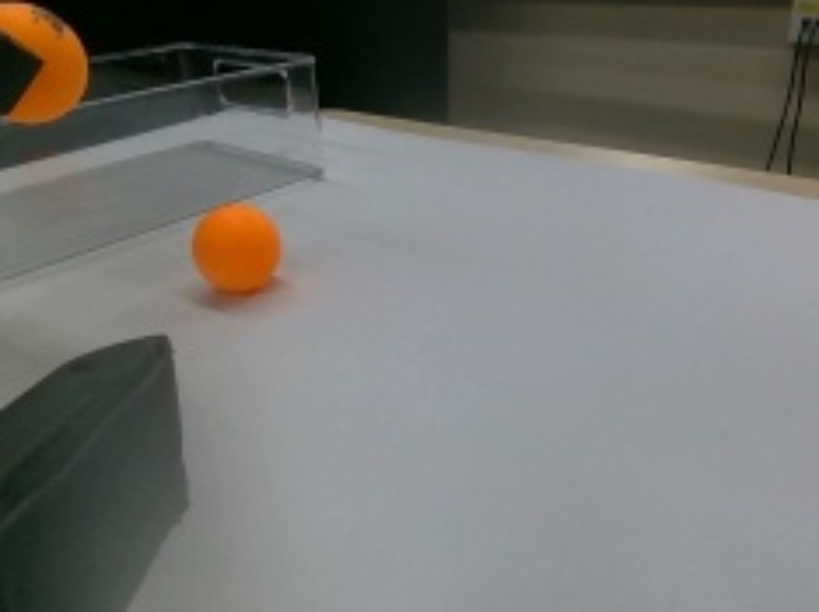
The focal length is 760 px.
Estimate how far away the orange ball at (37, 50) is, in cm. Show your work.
Real size ≈ 3.7 cm
Endpoints: (25, 5), (55, 116)
Size in the image = √((55 − 25)² + (116 − 5)²) = 115 px
Distance = focal length × real size / size in the image = 760 × 3.7 / 115 = 24.5 cm
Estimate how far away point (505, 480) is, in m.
0.23
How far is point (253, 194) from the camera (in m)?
0.47
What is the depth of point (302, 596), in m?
0.19
